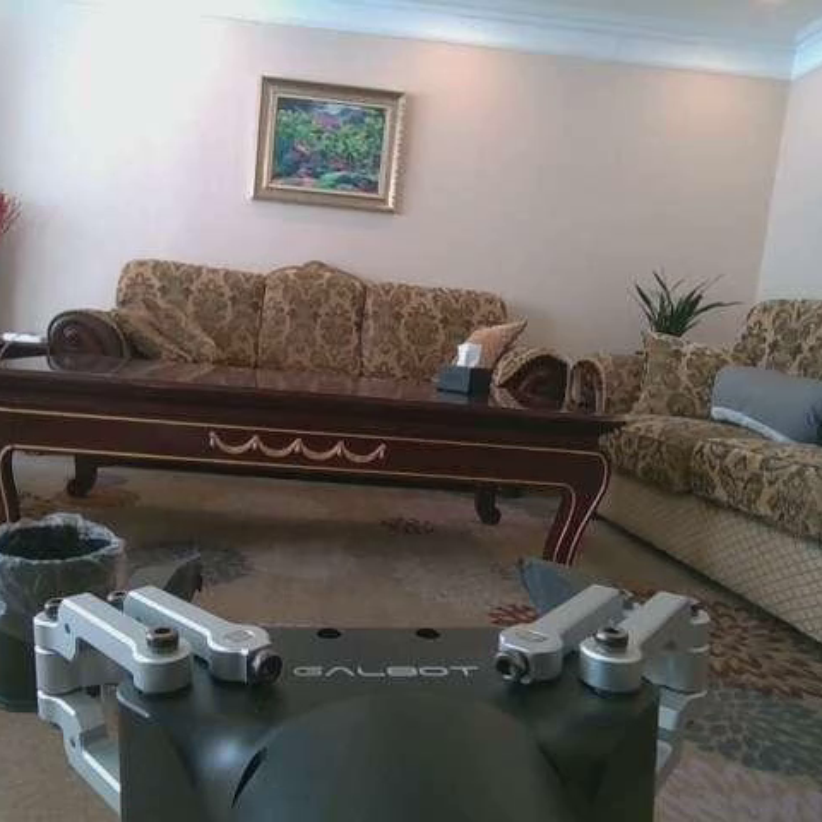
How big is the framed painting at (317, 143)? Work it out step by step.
Actual size: about 78.2 cm
Edges: (258, 137), (401, 152)
Apparent size = sqrt((401 - 258)^2 + (152 - 137)^2) = 144 px
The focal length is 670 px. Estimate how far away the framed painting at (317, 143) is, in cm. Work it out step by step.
Distance = focal length * actual size / apparent size = 670 * 78.2 / 144 = 363.8 cm
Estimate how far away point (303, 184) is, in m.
3.67
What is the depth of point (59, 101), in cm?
354.8
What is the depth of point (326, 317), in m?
3.46
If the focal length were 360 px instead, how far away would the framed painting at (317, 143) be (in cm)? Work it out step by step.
Distance = focal length * actual size / apparent size = 360 * 78.2 / 144 = 195.5 cm
